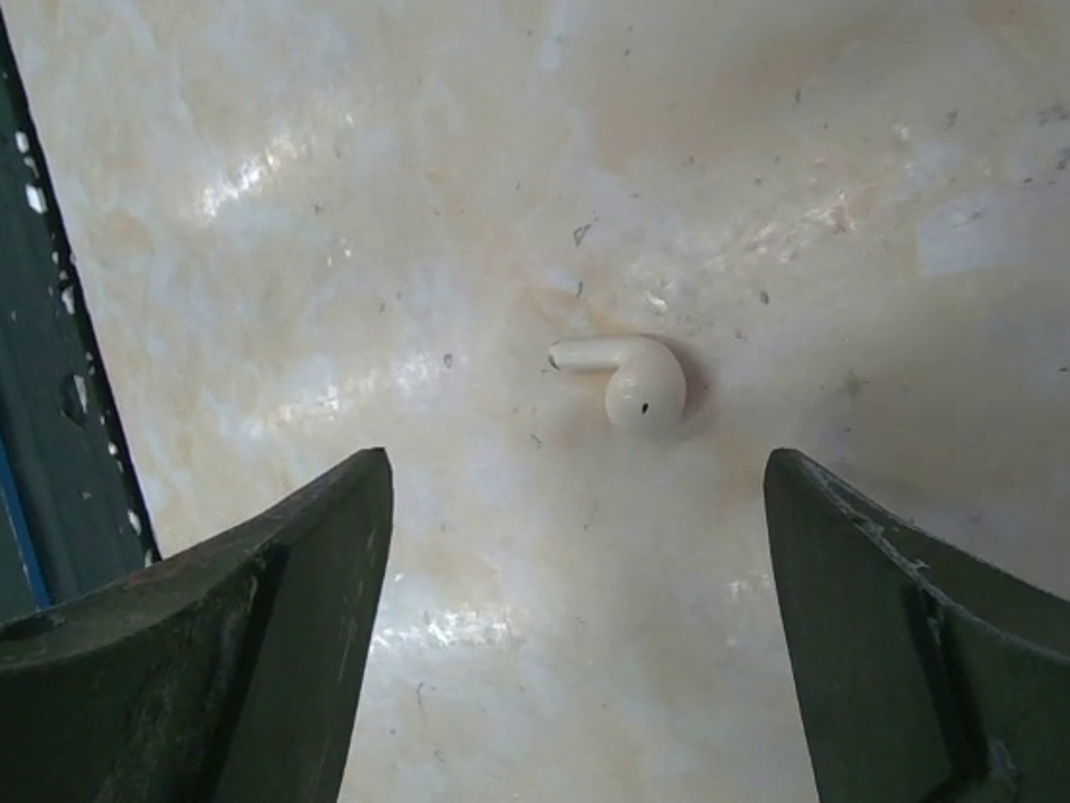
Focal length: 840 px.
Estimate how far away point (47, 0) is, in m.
0.25
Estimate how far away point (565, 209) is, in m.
0.17
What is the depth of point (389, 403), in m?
0.20
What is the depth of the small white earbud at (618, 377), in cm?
16.4
